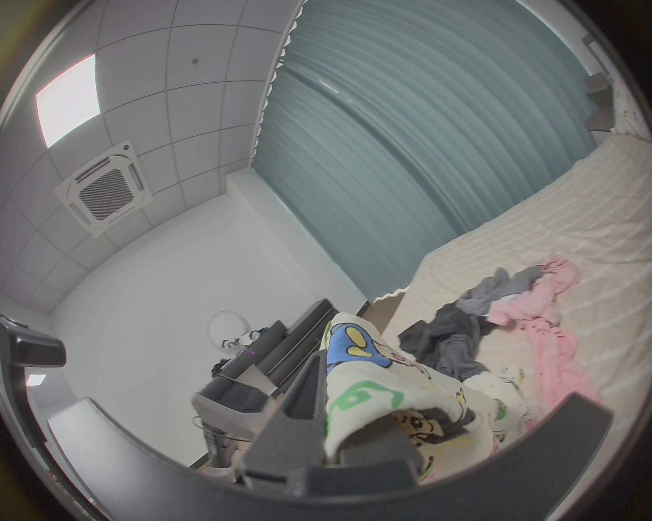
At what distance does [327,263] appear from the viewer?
2484mm

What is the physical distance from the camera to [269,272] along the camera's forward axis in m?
2.471

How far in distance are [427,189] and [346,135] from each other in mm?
855

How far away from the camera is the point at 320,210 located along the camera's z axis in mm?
2154

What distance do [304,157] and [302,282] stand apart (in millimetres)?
1644

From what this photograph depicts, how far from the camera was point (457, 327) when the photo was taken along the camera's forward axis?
383 millimetres

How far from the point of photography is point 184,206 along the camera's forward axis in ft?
7.076

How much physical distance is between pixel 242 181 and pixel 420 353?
114.56 inches

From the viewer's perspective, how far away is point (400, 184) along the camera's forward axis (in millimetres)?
1350

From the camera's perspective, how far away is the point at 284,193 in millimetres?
2410

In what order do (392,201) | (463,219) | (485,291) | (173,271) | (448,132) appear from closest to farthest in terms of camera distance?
(485,291), (448,132), (463,219), (392,201), (173,271)

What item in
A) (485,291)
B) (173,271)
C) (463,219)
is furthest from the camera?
(173,271)

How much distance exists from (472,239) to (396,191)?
0.780 m

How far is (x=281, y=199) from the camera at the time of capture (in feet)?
8.275

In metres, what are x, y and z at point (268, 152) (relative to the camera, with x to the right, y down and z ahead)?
(-0.801, -1.512, 2.158)

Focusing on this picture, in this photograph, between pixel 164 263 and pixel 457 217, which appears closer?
pixel 457 217

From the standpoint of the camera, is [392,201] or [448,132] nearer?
[448,132]

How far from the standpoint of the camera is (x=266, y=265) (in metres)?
2.485

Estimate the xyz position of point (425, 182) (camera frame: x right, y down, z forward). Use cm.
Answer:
(79.1, -62.2, 120.8)

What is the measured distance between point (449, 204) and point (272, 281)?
2274 mm

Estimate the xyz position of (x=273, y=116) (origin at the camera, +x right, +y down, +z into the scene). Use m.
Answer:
(-0.638, -1.775, 1.741)

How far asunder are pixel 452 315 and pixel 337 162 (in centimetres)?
166.8

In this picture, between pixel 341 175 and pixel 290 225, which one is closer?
pixel 341 175
